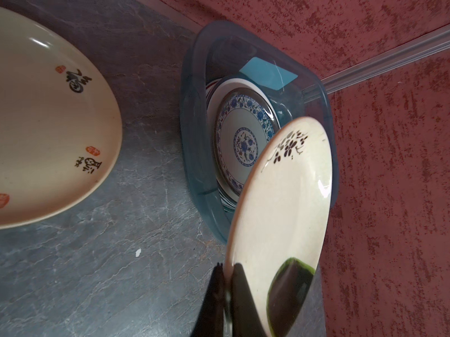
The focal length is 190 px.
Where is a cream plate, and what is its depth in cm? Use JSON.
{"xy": [40, 135], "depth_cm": 16.1}
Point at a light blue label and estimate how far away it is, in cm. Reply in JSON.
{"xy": [271, 76], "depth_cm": 32.8}
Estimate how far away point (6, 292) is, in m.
0.141
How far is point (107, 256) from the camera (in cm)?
18.6
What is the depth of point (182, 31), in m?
0.276
